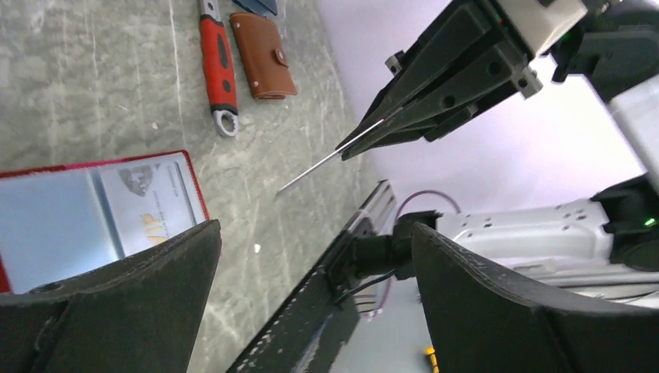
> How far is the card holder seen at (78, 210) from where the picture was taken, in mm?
approx. 214 mm
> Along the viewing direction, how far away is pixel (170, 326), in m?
approx. 0.102 m
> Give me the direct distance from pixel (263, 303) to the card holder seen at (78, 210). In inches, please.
approx. 8.1 in
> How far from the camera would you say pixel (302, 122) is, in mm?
approx. 518 mm
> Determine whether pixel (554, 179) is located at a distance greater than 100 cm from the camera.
no
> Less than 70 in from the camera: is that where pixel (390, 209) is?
yes
